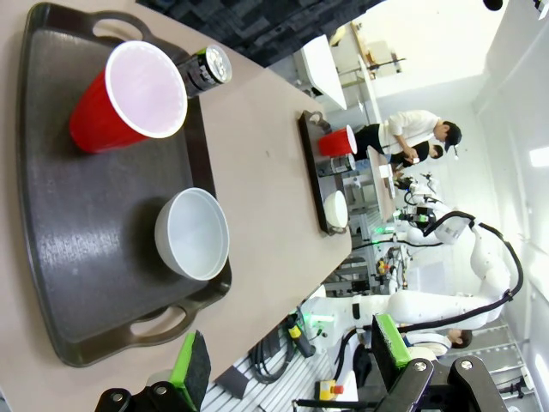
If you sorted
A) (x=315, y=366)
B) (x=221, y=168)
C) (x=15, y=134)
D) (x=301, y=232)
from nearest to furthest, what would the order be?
(x=15, y=134), (x=221, y=168), (x=301, y=232), (x=315, y=366)

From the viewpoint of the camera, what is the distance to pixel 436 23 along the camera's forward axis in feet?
11.682

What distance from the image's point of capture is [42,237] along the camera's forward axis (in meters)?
0.250

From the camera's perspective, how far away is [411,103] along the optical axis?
464.0cm

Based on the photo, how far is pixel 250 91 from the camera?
28.06 inches

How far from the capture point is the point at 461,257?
3.634 metres

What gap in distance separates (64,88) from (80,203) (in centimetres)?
13.5

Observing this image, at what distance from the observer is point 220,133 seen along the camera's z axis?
56.8cm

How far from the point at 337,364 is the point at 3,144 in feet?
4.603

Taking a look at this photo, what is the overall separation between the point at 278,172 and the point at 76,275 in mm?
561

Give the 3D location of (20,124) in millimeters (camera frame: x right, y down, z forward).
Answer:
(-242, -86, 227)

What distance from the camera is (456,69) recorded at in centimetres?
388.8

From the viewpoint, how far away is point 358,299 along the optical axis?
1.096 m

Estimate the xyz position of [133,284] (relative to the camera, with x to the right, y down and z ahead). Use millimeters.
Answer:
(-164, 87, 349)

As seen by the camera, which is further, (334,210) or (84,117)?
(334,210)

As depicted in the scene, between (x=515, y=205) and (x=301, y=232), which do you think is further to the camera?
(x=515, y=205)

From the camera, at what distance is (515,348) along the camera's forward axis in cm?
337.1

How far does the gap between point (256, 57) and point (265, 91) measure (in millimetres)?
97

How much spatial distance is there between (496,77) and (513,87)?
0.472 metres

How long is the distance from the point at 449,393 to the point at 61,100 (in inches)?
15.55

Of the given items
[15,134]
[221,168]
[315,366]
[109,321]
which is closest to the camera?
[15,134]

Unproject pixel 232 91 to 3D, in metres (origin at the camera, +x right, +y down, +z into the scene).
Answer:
(-0.078, -0.263, 0.638)

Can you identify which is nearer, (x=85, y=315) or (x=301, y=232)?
(x=85, y=315)
